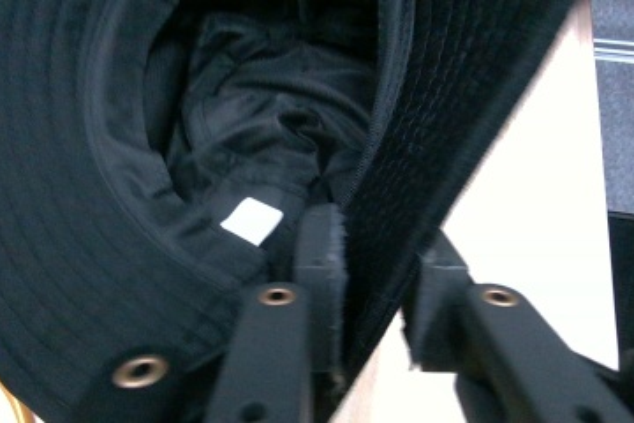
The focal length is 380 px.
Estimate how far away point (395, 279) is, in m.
0.082
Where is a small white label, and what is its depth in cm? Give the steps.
Location: (250, 221)
Edges: (240, 236), (265, 204)
Span in the image = √((265 - 240)² + (236 - 204)²) = 41 px
Physical span ≈ 2.3 cm
Depth = focal length × physical span / span in the image = 380 × 2.3 / 41 = 21.3 cm
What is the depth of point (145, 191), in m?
0.206
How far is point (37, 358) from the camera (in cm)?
14.8
